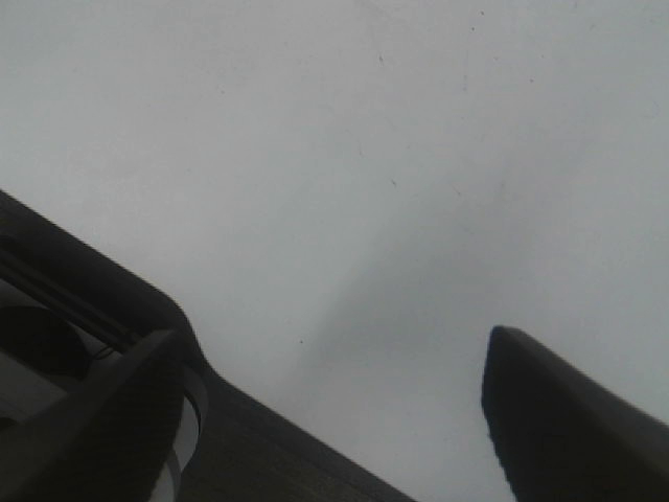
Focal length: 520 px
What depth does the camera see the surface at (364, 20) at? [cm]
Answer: 34.8
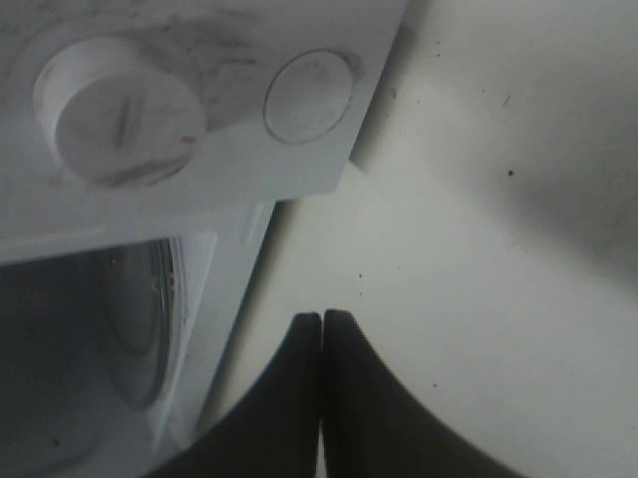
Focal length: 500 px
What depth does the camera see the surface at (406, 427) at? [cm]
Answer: 7.1
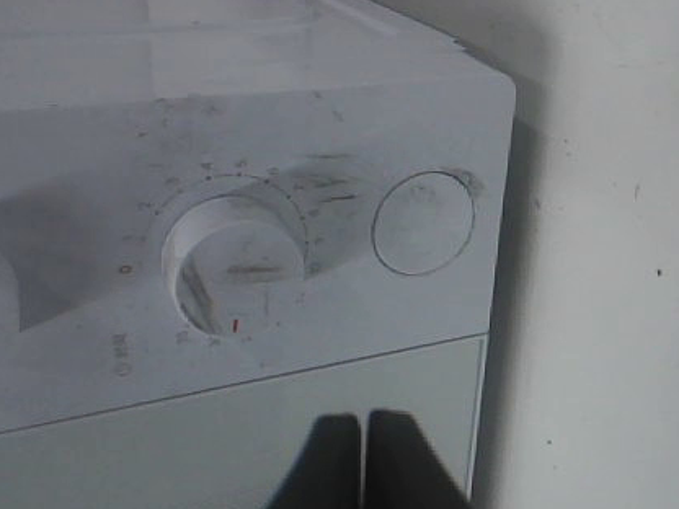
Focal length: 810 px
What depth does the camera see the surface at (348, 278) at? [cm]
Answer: 25.2
